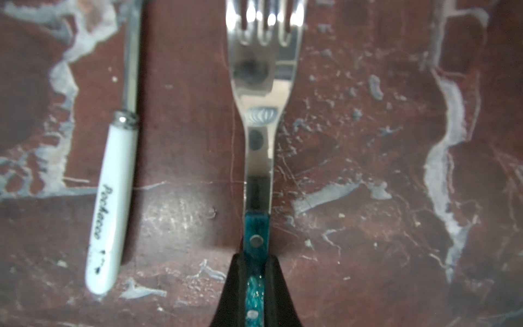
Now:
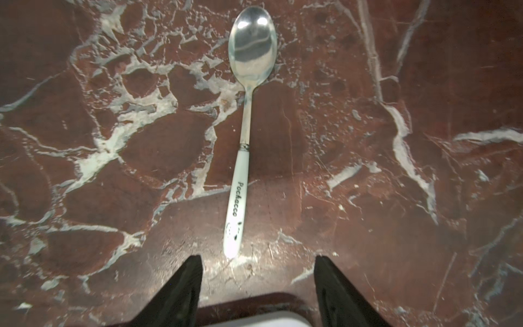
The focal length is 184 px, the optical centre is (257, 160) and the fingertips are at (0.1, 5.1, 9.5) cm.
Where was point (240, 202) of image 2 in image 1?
[107, 219]
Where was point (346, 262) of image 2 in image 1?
[301, 311]
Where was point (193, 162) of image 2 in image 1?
[35, 132]
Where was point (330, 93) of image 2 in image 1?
[331, 28]
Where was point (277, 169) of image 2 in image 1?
[204, 168]
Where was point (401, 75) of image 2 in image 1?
[498, 11]
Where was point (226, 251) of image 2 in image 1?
[90, 284]
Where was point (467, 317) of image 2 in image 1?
out of view
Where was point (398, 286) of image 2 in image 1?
out of view
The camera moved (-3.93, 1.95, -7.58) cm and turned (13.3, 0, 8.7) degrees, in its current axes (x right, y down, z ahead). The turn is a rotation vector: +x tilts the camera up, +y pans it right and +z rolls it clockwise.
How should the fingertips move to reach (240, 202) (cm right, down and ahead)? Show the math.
Same point in image 1: (107, 219)
Lens distortion: small
Corrected for the turn = (107, 219) rotated by (-13.3, 0, -8.7) degrees = (103, 297)
Disparity in x = 103 - 240 = -137 px
Pixels from centre = 103 - 257 = -154 px
Depth = (focal length × move right - pixels from centre × move ahead) / disparity = (184 × (-3.93) - (-154) × (-7.58)) / (-137) = (-723.12 - 1167.32) / (-137) = -1890.44 / (-137) = 13.8 cm
Right of the camera ≈ -1.3 cm
Down from the camera ≈ 2.9 cm
Offset = (right, down, depth) - fingertips = (-1.3, 2.9, 13.8) - (0.1, 5.1, 9.5) = (-1.4, -2.2, 4.3) cm
Would the fingertips close on that exact spot? no
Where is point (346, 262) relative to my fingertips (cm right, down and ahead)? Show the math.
Same point in image 1: (301, 311)
Lens distortion: small
Corrected for the turn = (301, 311) rotated by (-13.3, 0, -8.7) degrees = (345, 389)
Disparity in y = 389 - 262 = 127 px
Pixels from centre = 389 - 160 = 229 px
Depth = (focal length × move down - pixels from centre × move ahead) / disparity = (184 × 1.95 - 229 × (-7.58)) / 127 = (358.8 - (-1735.82)) / 127 = 2094.62 / 127 = 16.5 cm
Right of the camera ≈ 8.1 cm
Down from the camera ≈ 8.5 cm
Offset = (right, down, depth) - fingertips = (8.1, 8.5, 16.5) - (0.1, 5.1, 9.5) = (8.0, 3.4, 7.0) cm
Would the fingertips close on that exact spot? no
